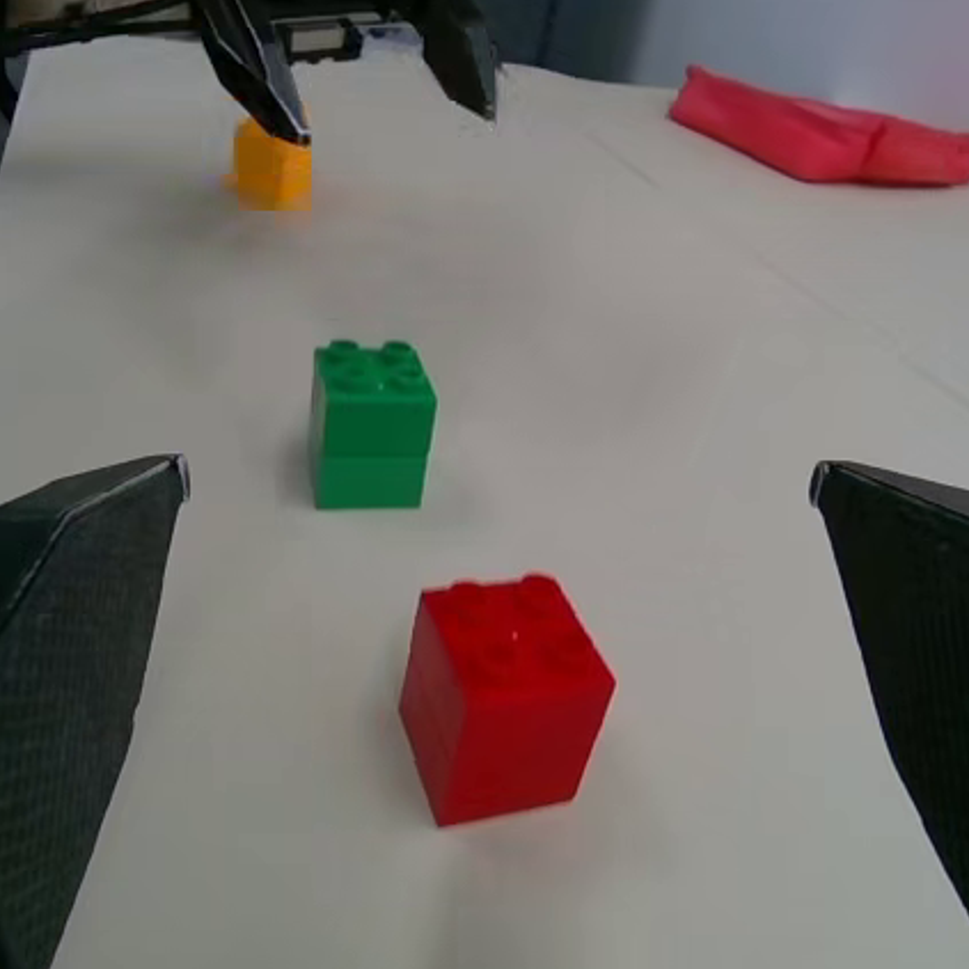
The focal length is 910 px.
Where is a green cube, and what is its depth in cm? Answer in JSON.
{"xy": [374, 406], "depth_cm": 23.3}
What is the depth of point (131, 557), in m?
0.086
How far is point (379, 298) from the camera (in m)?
0.369
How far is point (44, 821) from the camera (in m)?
0.065
